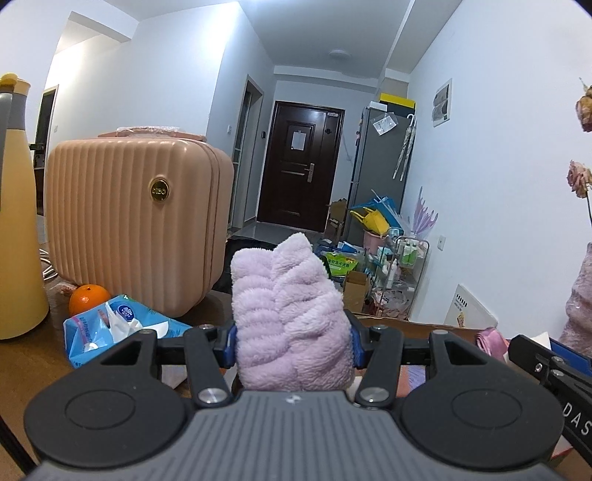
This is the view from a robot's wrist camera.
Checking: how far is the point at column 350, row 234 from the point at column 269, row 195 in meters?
~2.18 m

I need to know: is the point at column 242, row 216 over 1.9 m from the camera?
yes

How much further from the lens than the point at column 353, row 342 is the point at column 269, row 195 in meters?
~4.53 m

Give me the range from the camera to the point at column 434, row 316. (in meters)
~1.46 m

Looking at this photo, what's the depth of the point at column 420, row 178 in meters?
~2.21 m

